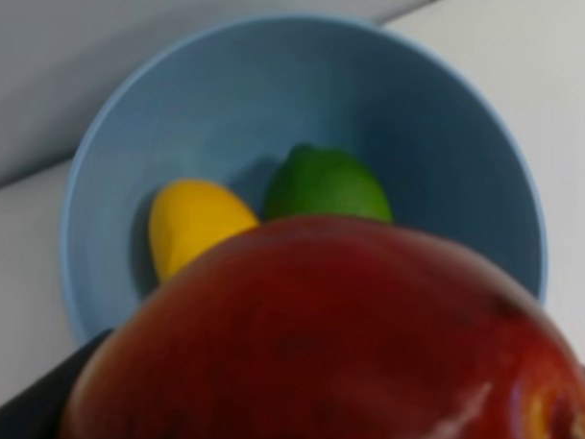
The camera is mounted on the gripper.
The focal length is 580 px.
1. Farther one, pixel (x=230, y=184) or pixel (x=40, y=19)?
pixel (x=230, y=184)
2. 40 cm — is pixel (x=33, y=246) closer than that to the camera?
yep
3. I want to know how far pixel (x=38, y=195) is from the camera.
28.5 cm
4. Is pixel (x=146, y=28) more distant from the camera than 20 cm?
yep
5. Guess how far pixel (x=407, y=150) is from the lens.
31.0 cm
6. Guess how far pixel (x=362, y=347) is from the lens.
7.5 cm
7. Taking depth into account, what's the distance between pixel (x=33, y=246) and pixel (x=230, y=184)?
10.1 cm
